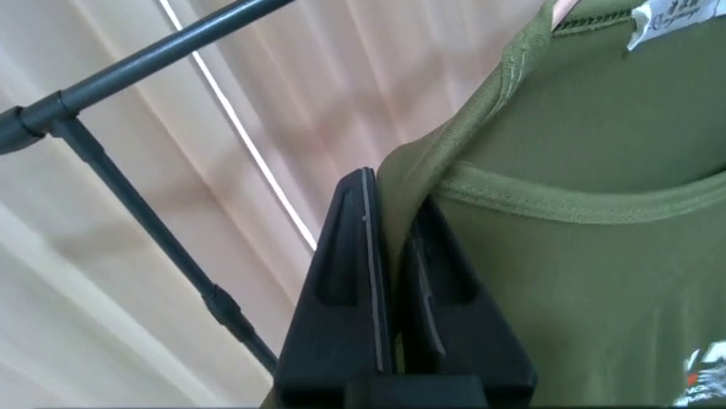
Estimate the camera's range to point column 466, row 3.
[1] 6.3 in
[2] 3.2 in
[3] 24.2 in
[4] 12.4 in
3
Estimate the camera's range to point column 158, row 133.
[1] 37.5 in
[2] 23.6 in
2
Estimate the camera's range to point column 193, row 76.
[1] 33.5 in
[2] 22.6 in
2
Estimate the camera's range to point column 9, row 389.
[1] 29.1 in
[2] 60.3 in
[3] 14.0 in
1
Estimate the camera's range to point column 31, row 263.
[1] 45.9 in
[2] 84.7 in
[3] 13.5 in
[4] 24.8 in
4
